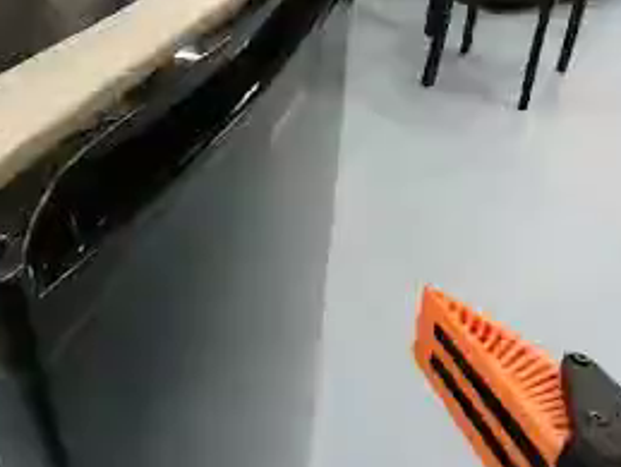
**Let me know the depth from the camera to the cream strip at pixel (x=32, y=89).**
Around 209 millimeters.

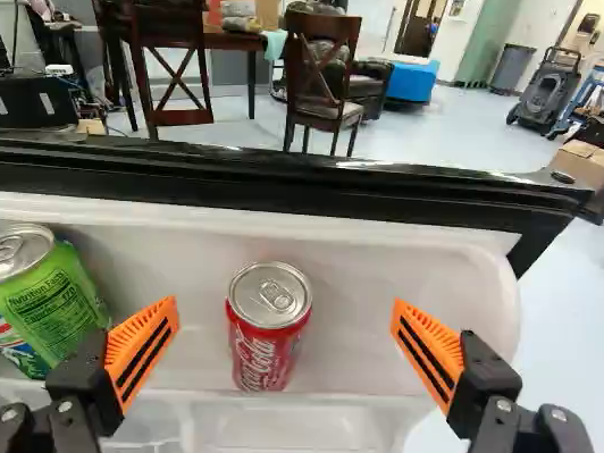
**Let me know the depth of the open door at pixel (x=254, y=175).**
Around 159 millimeters.

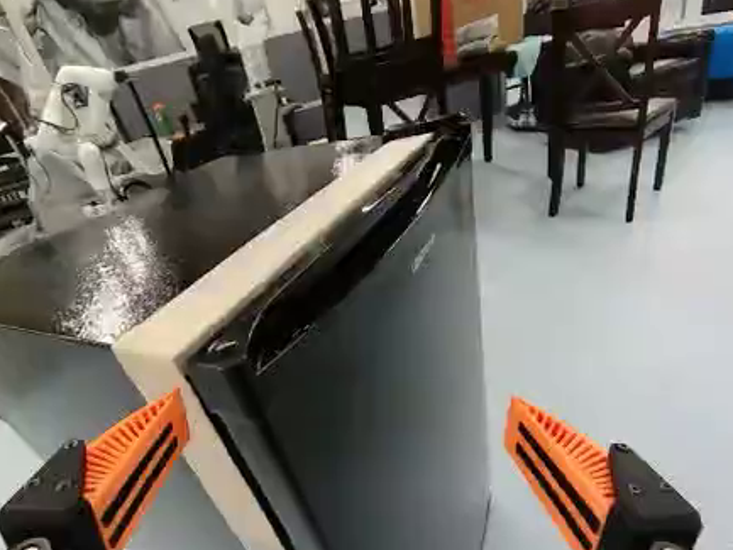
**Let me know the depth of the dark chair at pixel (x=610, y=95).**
Around 1914 millimeters.

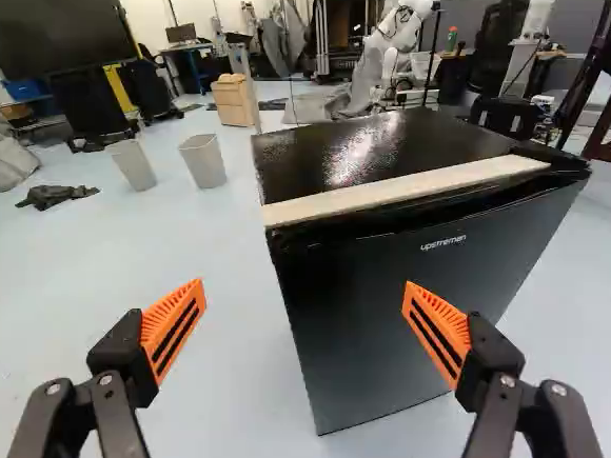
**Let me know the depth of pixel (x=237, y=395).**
Around 888 millimeters.

